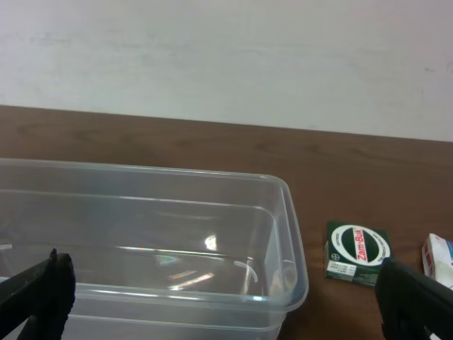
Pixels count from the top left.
finger-to-green Zam-Buk box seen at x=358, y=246 gap ... 24.8 cm
the container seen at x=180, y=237 lateral offset from jaws ... Left: 4.5 cm
end effector to the container axial ... 18.0 cm
